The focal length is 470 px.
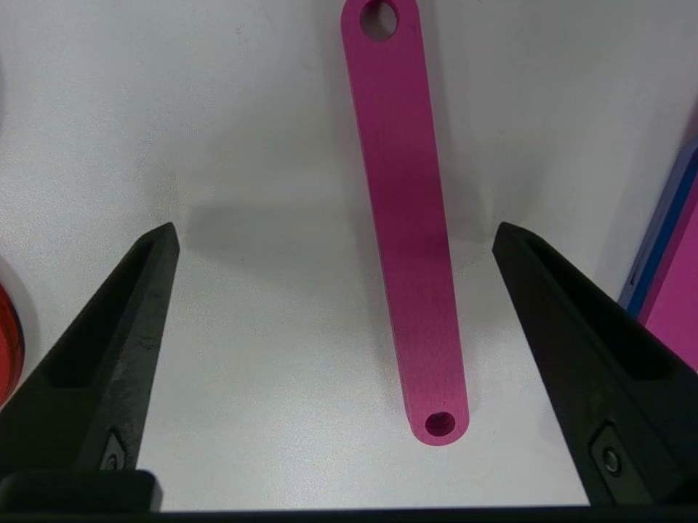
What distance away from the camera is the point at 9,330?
12.6cm

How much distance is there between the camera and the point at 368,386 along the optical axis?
14.6 cm

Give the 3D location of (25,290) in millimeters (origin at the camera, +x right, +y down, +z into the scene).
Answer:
(-94, 8, 127)

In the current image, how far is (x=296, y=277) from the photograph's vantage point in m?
0.13

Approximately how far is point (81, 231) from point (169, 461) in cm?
8.1

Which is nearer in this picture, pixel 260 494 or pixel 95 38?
pixel 95 38

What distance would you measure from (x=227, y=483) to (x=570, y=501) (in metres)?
0.12

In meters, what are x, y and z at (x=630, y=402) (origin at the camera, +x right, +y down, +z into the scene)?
(0.043, 0.022, 0.076)

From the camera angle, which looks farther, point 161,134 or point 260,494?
point 260,494

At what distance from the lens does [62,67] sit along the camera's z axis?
0.11 meters

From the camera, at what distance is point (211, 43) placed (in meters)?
0.11

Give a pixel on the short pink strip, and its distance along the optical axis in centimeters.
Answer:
[411,240], 12.4 centimeters

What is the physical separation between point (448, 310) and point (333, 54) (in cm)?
7.3

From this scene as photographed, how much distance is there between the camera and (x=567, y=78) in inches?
4.74

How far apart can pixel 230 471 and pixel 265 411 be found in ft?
0.09

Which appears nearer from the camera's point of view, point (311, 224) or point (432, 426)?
point (311, 224)

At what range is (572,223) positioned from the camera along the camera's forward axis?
0.13 meters

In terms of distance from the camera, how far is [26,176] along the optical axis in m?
0.12
